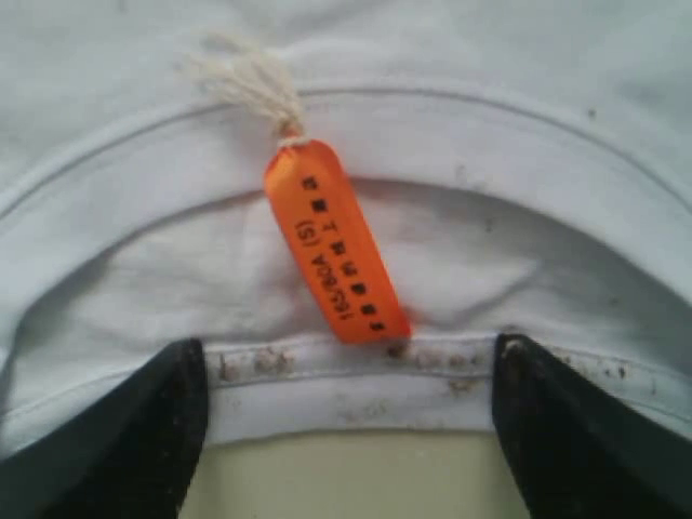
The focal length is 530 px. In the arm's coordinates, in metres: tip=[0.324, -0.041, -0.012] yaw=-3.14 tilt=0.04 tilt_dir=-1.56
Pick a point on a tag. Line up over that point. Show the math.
Tag: at (318, 213)
Spot straight below the gripper: (351, 366)
Error right in the picture ≈ -0.007 m
Error up in the picture ≈ 0.040 m
Picture right, in the arm's axes = (cos(yaw), sin(yaw)) = (cos(-3.14), sin(-3.14)) = (-1.000, -0.002)
Picture up, in the arm's axes = (-sin(yaw), cos(yaw)) = (0.002, -1.000)
Move = error right × picture right + error up × picture up = -0.007 × (-1.000, -0.002) + 0.040 × (0.002, -1.000) = (0.007, -0.040) m
Goal = tip + move = (0.324, -0.041) + (0.007, -0.040) = (0.331, -0.081) m
Distance to move = √(0.007² + (-0.040)²) = 0.041 m
Already lined up (within 0.02 m)? 0.041 ≥ 0.02, so no
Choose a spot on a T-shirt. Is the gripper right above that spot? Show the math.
T-shirt: at (508, 135)
Spot straight below the gripper: (351, 366)
Error right in the picture ≈ 0.031 m
Error up in the picture ≈ 0.054 m
Picture right, in the arm's axes = (cos(yaw), sin(yaw)) = (cos(-3.14), sin(-3.14)) = (-1.000, -0.002)
Picture up, in the arm's axes = (-sin(yaw), cos(yaw)) = (0.002, -1.000)
Move = error right × picture right + error up × picture up = 0.031 × (-1.000, -0.002) + 0.054 × (0.002, -1.000) = (-0.031, -0.054) m
Goal = tip + move = (0.324, -0.041) + (-0.031, -0.054) = (0.293, -0.095) m
Distance to move = √((-0.031)² + (-0.054)²) = 0.062 m
Lined up (within 0.02 m)? 0.062 ≥ 0.02, so no
